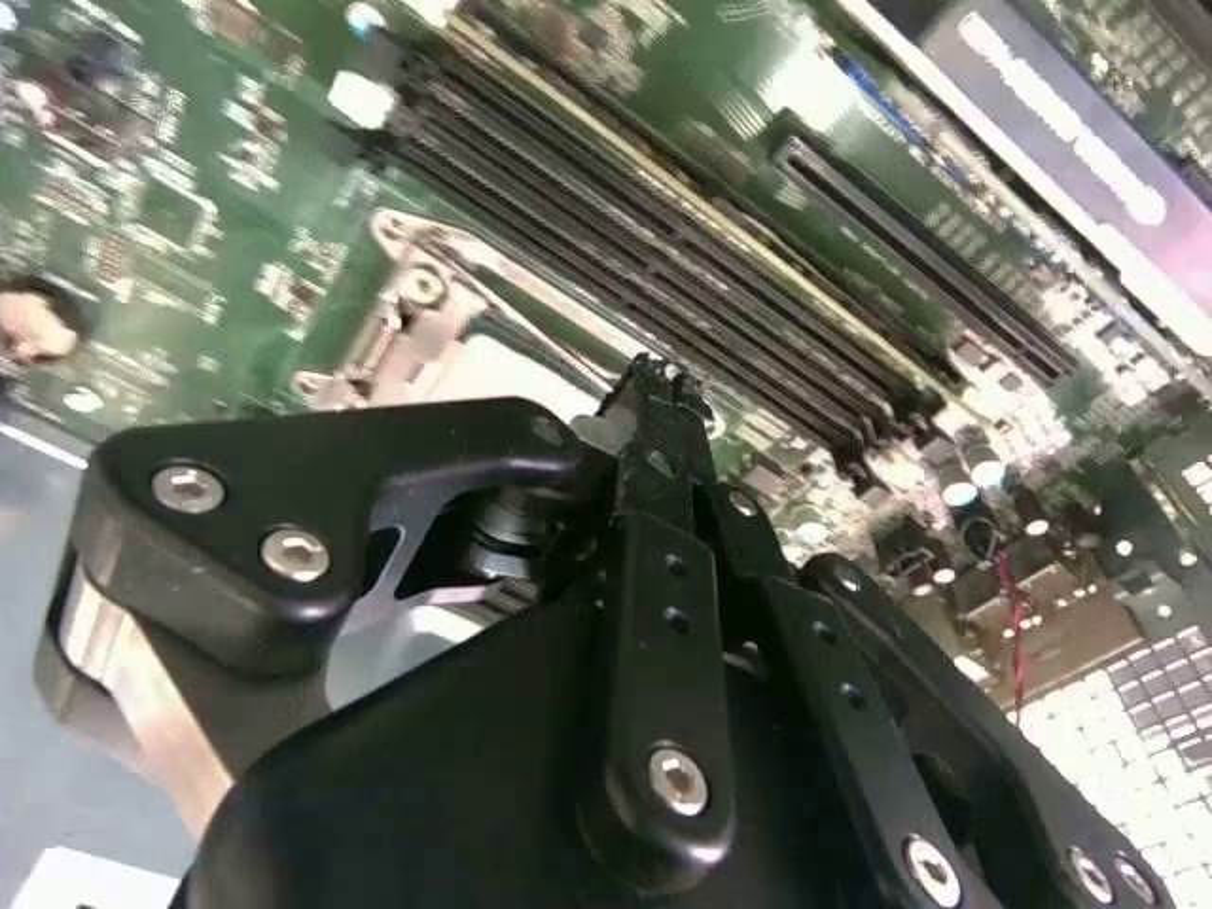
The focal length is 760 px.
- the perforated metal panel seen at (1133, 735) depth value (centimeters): 18.5
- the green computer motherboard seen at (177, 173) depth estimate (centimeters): 17.0
